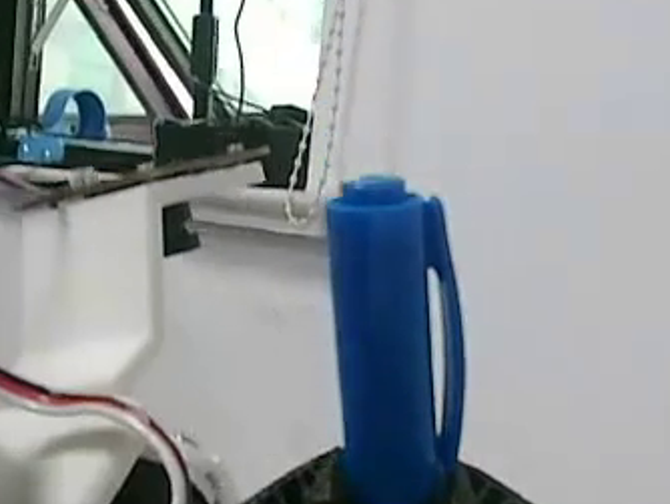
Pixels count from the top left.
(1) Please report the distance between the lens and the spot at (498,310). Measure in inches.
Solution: 21.9 in.
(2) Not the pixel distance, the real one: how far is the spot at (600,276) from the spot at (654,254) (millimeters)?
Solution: 36 mm.
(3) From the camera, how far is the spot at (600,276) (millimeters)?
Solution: 502 mm.
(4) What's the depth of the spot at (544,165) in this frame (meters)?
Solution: 0.529 m.
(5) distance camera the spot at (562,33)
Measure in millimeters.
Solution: 523 mm.
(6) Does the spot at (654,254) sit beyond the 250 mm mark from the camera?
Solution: Yes.
